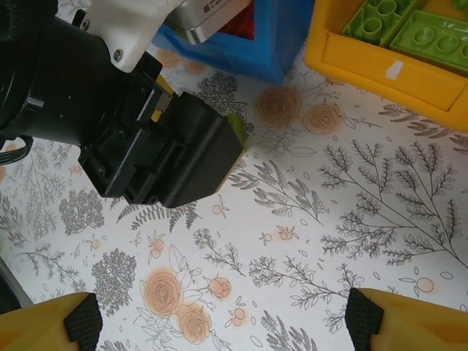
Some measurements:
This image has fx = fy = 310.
Query: If I want the fingers aimed exactly at the yellow bin at (390, 74), how do I shift them without going forward? (Unit: inches) A rough figure will do.
Result: Move 4 in right and 2 in up to align with the yellow bin at (390, 74).
Query: How much more must the gripper move forward for its fingers to be level with the yellow bin at (390, 74)? (Unit: inches) A rough figure will do.
Result: That'd be 5 in.
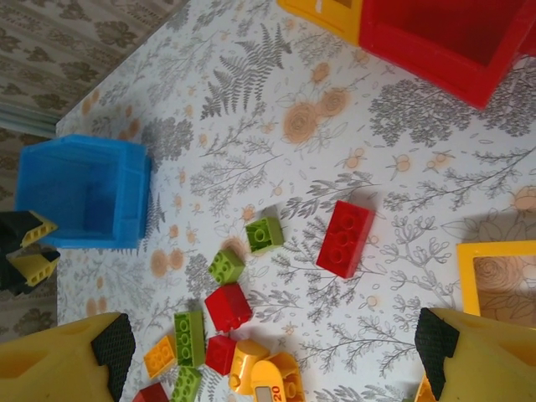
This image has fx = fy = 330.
Query: If I want the fingers aimed exactly at the red bin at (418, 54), how do I shift them without going forward? (Unit: inches) A rough figure will do.
Result: Move 5 in right and 3 in up to align with the red bin.
Query: How much more must the gripper move forward for its fingers to be level with the red bin? (Unit: inches) A rough figure will do.
Result: That'd be 8 in.
